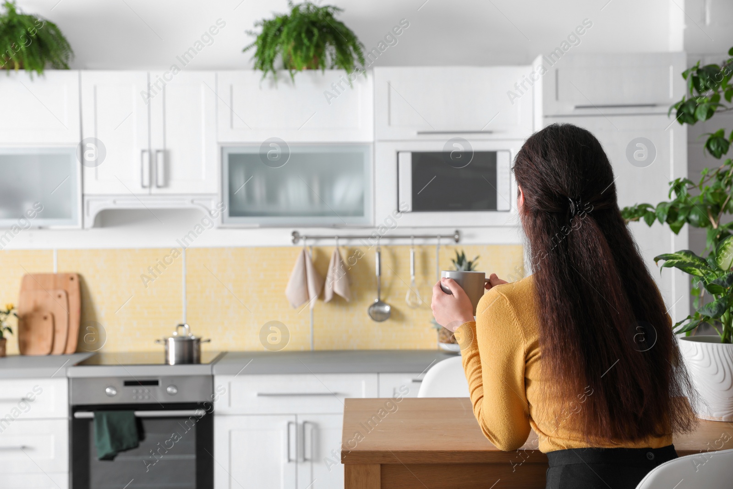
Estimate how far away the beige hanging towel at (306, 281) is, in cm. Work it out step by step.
Edges: (309, 252), (290, 304)
True size ≈ 27.2 cm
Size in the image = √((309 − 290)² + (304 − 252)²) = 55 px
Focal length ≈ 540 px
Distance from the camera = focal length × true size / size in the image = 540 × 27.2 / 55 = 267.1 cm
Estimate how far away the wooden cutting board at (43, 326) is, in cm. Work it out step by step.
Edges: (43, 289), (43, 355)
True size ≈ 32.5 cm
Size in the image = 355 − 289 = 66 px
Distance from the camera = focal length × true size / size in the image = 540 × 32.5 / 66 = 265.9 cm
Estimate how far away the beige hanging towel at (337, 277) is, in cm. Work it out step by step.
Edges: (336, 246), (338, 294)
True size ≈ 24.3 cm
Size in the image = √((338 − 336)² + (294 − 246)²) = 48 px
Distance from the camera = focal length × true size / size in the image = 540 × 24.3 / 48 = 273.4 cm
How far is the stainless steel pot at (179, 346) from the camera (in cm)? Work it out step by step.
Edges: (155, 340), (210, 340)
True size ≈ 24.2 cm
Size in the image = 210 − 155 = 55 px
Distance from the camera = focal length × true size / size in the image = 540 × 24.2 / 55 = 237.6 cm
